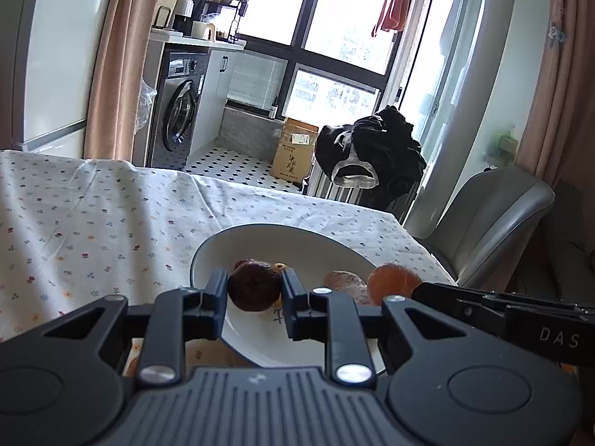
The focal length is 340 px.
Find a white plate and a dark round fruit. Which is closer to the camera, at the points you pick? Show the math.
White plate: at (258, 336), depth ≈ 26.9 cm
Dark round fruit: at (255, 285), depth ≈ 13.4 cm
Comparison: 13.4 < 26.9
Closer to the camera: dark round fruit
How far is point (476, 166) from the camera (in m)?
1.172
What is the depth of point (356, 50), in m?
2.544
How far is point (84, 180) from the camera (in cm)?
42.7
